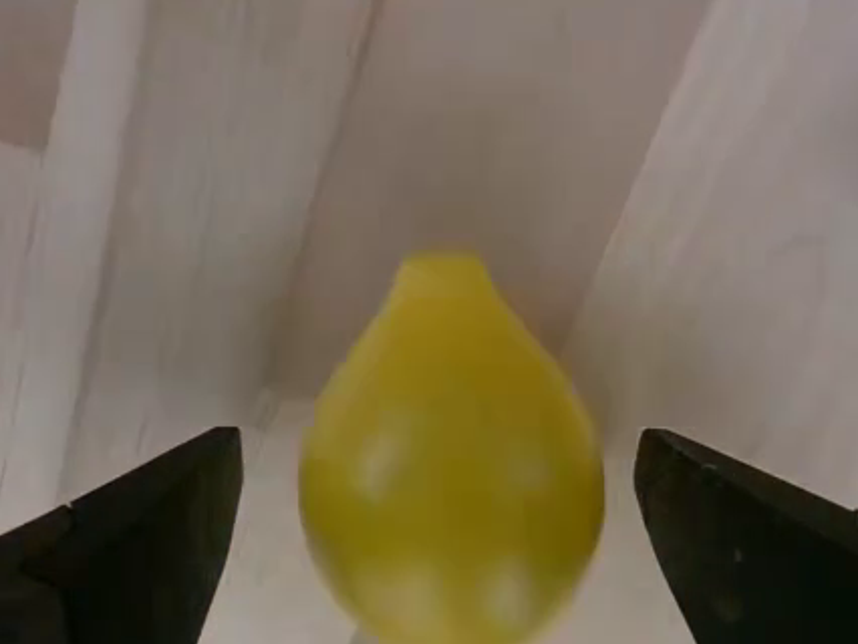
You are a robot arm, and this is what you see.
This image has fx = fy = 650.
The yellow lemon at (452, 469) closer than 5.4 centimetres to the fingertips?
Yes

